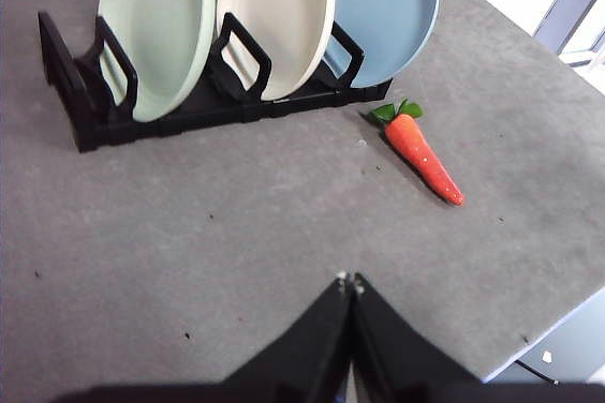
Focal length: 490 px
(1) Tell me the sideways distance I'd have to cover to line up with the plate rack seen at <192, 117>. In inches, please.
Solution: The lateral move that lines the hand up with the plate rack seen at <192, 117> is 6.7 in left.
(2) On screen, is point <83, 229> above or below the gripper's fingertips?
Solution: In the camera image, point <83, 229> is above the gripper's fingertips.
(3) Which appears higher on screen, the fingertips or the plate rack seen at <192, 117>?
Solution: In the 2D image, the plate rack seen at <192, 117> appears higher than the fingertips.
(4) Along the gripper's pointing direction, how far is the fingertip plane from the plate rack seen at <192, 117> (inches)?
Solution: Depth-wise, along the approach, the plate rack seen at <192, 117> lies in front of the fingers by 16.0 in.
